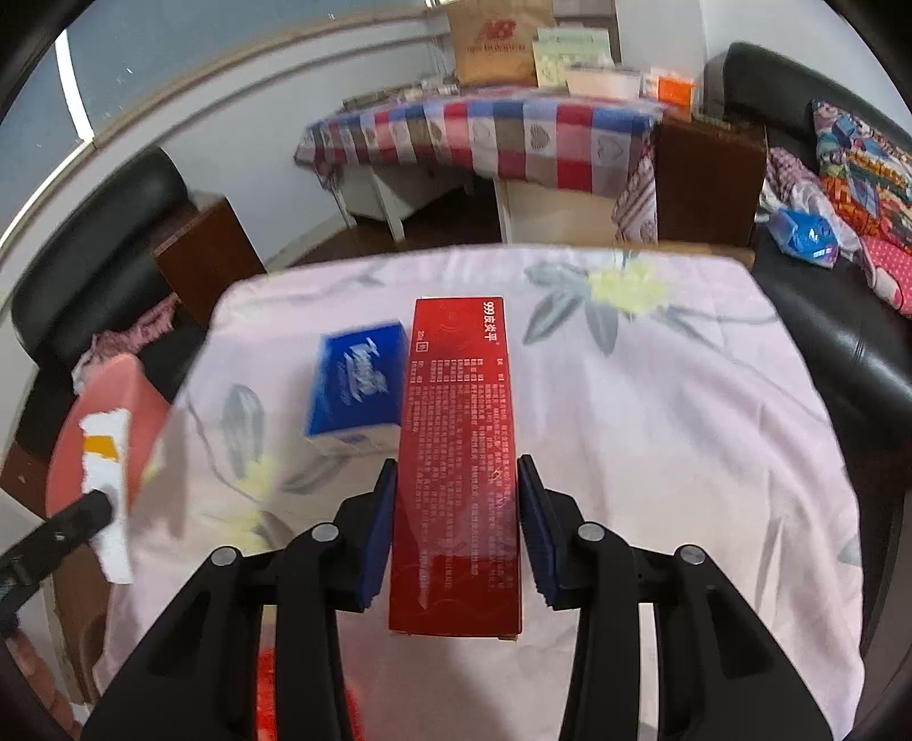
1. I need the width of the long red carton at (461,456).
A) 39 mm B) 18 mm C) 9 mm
A)
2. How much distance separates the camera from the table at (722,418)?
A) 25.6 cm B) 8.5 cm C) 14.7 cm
C)
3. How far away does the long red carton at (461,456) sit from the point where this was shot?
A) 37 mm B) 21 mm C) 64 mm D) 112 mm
D)
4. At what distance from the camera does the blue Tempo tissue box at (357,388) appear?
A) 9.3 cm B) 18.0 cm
B)
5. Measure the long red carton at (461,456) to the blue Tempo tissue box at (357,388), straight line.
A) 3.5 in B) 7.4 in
A)
